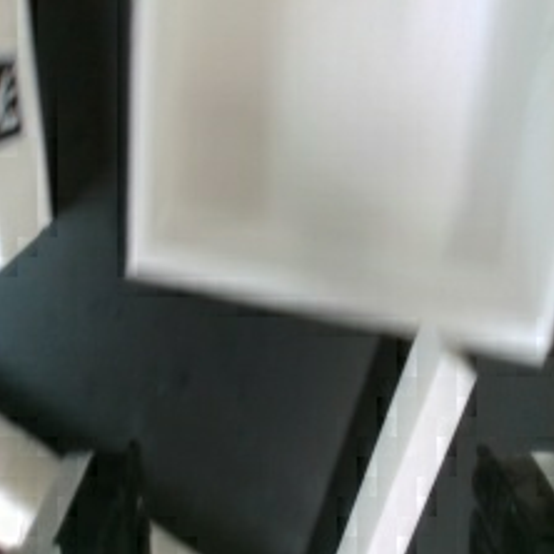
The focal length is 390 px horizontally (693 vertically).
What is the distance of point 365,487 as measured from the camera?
0.259m

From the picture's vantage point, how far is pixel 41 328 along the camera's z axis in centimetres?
24.4

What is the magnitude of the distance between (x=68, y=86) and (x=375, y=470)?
8.69 inches

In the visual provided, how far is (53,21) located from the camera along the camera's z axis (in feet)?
0.688

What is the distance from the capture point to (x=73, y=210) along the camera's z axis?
0.230 meters

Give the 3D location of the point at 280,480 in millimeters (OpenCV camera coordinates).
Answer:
(3, 76, 264)

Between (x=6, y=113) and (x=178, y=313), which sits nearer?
(x=6, y=113)

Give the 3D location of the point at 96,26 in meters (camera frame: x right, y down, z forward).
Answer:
(-0.096, -0.075, 0.210)

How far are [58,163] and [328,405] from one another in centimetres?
17.9

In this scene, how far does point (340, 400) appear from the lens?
25.2 cm

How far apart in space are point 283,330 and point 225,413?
4.9 centimetres

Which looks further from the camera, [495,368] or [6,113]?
[495,368]

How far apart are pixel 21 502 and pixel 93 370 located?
0.056 m

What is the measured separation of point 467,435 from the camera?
0.839ft

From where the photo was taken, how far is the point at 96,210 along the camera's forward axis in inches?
9.04

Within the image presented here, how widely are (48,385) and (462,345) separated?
0.250 meters

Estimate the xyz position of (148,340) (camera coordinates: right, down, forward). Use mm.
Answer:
(-79, 22, 245)

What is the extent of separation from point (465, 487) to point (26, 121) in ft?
0.952

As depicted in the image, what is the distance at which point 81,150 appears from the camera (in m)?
0.223

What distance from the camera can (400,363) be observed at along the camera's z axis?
24.7 centimetres
